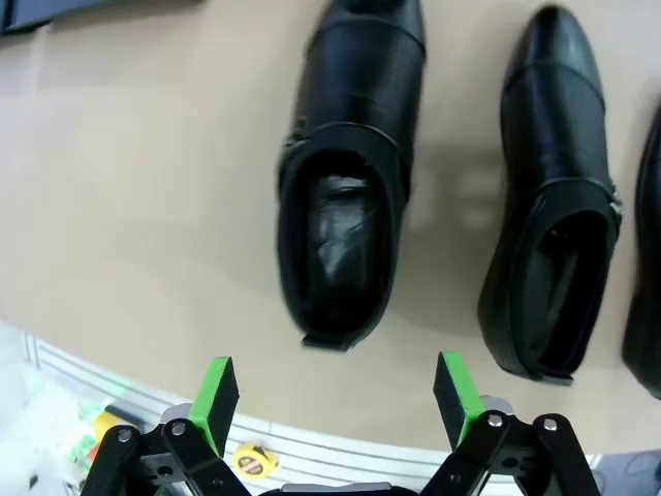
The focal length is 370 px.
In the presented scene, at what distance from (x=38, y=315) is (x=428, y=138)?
458 mm

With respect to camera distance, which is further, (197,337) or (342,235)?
(197,337)

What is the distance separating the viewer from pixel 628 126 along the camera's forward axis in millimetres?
232

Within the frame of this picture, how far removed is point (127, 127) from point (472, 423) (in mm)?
338

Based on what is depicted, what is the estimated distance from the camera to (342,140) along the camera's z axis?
0.577ft

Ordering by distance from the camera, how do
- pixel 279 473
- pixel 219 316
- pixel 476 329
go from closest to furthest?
pixel 476 329 < pixel 219 316 < pixel 279 473

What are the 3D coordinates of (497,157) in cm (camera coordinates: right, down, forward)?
(12.3, -7.2, 25.6)

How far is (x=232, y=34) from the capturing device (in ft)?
0.868

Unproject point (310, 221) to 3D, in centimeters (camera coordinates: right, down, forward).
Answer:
(-1.3, -1.9, 21.9)

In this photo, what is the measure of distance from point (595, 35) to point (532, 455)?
32.3 centimetres

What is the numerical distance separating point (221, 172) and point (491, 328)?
0.753 ft

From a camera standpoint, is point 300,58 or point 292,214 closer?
point 292,214

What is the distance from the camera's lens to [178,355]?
32.4cm

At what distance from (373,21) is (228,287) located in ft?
0.756

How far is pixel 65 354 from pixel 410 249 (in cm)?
61.1

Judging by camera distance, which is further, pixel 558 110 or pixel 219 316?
pixel 219 316

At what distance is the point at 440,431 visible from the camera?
303 millimetres

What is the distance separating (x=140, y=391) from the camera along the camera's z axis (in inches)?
20.17

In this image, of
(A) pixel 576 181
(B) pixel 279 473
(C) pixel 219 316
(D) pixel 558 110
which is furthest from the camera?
(B) pixel 279 473

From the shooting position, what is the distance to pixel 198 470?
7.9 cm

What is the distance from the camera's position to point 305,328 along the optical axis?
204 millimetres

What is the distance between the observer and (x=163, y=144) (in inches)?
11.37

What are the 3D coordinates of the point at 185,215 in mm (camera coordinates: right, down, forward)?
(-122, -32, 297)
